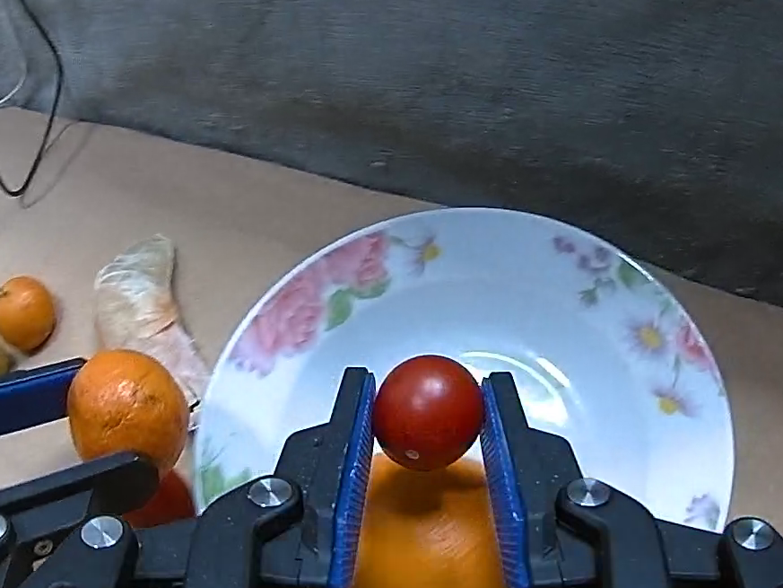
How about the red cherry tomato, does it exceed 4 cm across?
nope
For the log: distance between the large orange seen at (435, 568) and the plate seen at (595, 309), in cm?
Measured in 3D, the distance from the large orange to the plate is 11.4 cm.
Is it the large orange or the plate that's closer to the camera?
Comparing the large orange with the plate, the nearer to the camera is the large orange.
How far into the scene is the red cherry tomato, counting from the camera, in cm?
The red cherry tomato appears at a camera distance of 10.6 cm.
